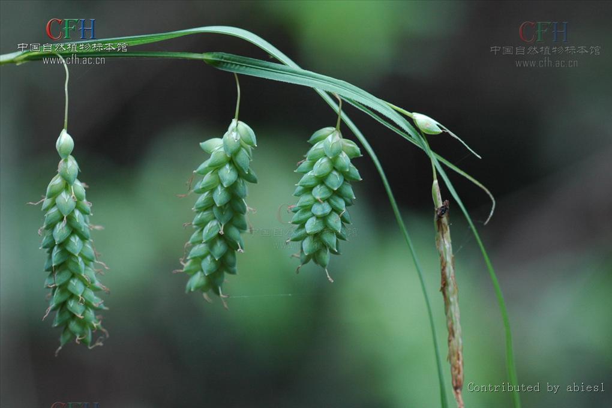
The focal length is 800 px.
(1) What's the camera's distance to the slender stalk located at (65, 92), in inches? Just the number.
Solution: 5.6
